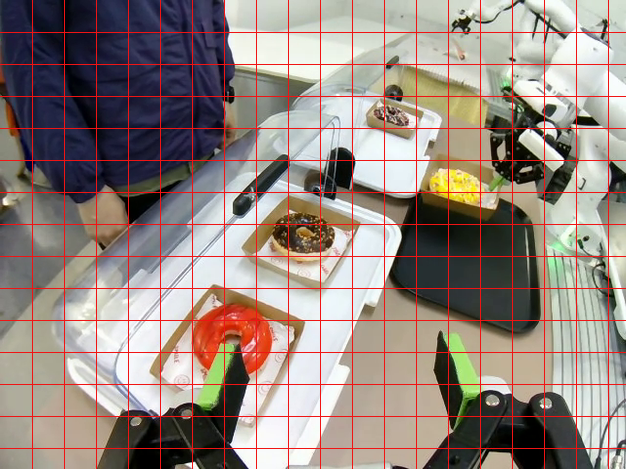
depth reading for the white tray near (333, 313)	464 millimeters
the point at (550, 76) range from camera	438 millimeters
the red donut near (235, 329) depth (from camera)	399 millimeters
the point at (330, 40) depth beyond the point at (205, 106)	988 millimeters
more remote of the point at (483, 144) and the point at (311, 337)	the point at (483, 144)
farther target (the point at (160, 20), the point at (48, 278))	the point at (48, 278)
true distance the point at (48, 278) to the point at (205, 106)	1458 millimeters
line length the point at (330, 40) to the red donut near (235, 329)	1647 millimeters
